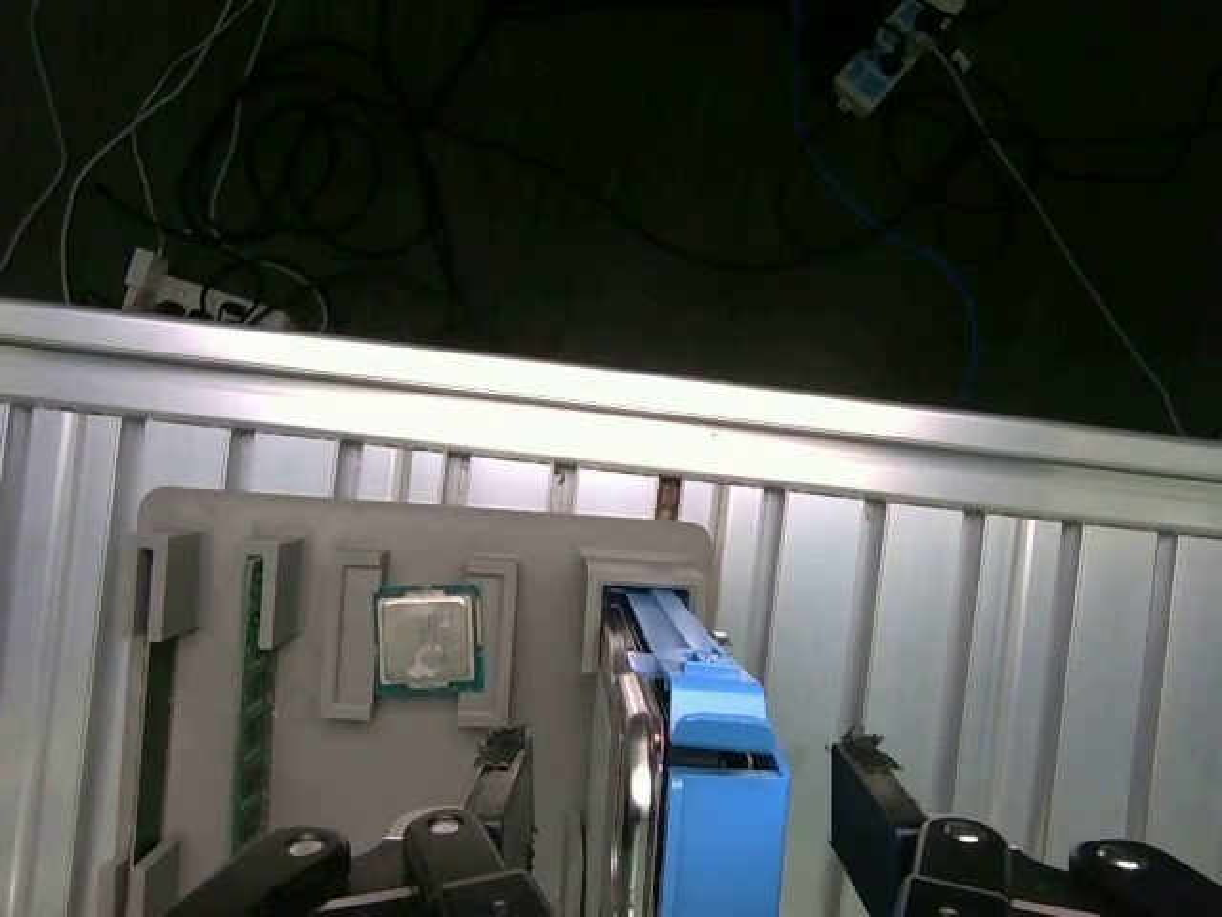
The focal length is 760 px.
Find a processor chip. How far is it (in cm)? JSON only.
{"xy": [426, 625], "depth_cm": 26.0}
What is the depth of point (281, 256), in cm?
106.1
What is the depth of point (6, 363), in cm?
26.9
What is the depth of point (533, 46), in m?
1.063
